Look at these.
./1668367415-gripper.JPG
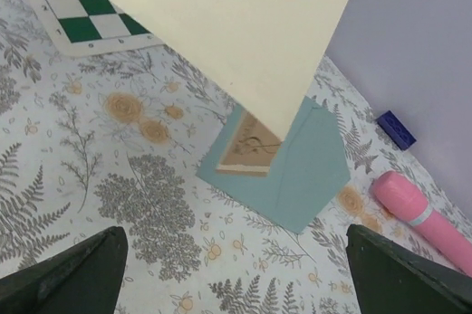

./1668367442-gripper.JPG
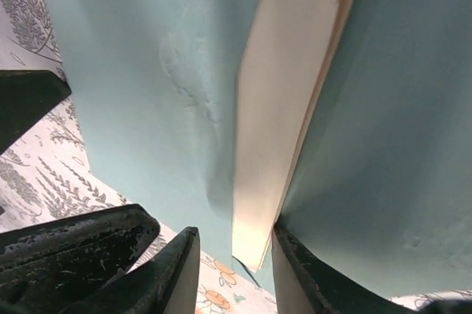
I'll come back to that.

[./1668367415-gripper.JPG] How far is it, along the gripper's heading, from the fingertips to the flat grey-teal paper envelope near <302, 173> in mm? That'd be 233 mm.
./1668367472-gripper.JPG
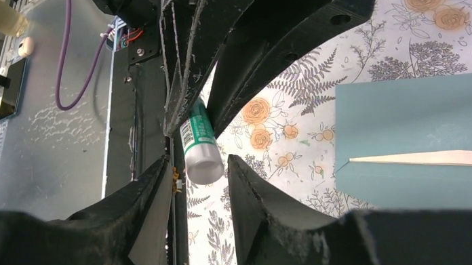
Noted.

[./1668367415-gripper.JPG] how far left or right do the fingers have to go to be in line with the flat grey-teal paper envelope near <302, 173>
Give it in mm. Something like 78 mm to the right.
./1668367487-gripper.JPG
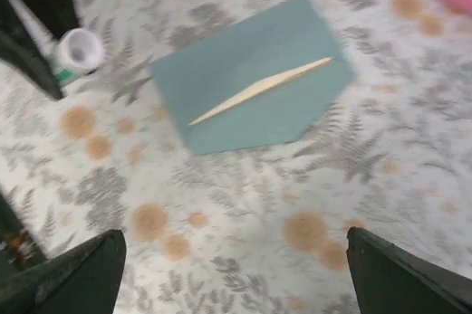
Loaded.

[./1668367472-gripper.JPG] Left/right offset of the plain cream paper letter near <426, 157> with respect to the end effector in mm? Estimate: 228 mm to the right.
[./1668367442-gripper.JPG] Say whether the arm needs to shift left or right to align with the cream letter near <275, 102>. That's right.
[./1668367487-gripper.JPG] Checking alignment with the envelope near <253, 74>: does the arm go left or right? Right, I think.
